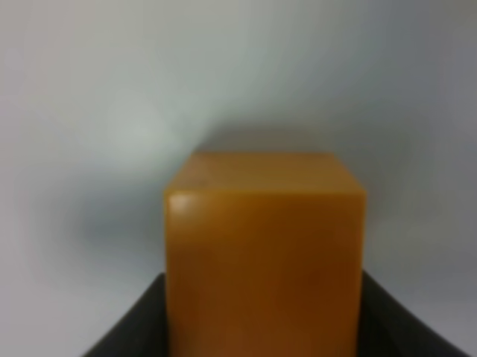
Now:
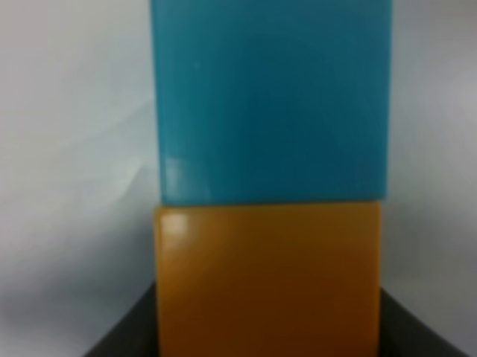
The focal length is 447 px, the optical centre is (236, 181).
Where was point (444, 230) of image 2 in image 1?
out of view
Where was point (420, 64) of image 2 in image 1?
out of view
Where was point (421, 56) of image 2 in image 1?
out of view
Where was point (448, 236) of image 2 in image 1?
out of view
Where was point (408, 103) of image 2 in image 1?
out of view
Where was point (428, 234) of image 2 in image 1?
out of view
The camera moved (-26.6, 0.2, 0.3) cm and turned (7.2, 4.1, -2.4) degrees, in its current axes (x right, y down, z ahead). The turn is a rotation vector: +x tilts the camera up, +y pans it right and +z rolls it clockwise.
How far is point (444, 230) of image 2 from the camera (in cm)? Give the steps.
In image 1: out of view, so can't triangulate
Estimated depth ≈ 13.4 cm
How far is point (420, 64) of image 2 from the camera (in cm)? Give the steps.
In image 1: out of view, so can't triangulate
Estimated depth ≈ 12.7 cm
